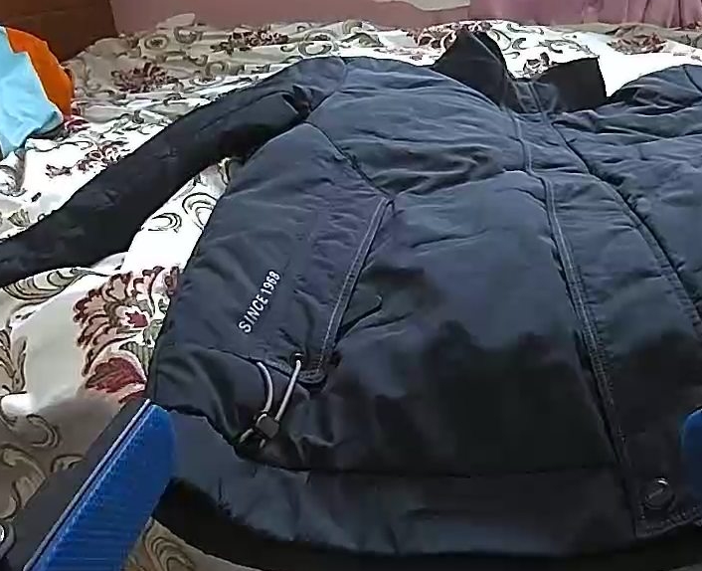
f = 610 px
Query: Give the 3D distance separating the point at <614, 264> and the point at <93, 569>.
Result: 7.0 in.
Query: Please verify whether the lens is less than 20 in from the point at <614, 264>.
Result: Yep.
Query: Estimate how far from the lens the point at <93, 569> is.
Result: 3.2 in.
